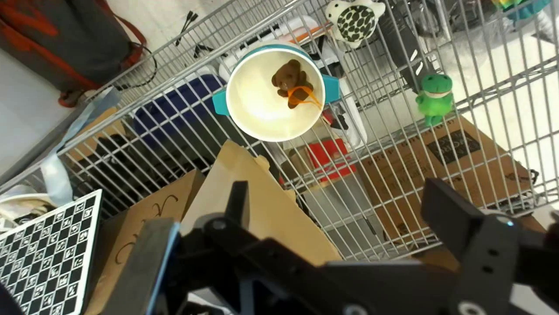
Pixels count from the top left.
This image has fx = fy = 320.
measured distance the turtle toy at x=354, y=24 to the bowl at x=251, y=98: 0.16 m
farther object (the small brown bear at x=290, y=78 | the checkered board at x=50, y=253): The checkered board
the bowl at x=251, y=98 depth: 0.44 m
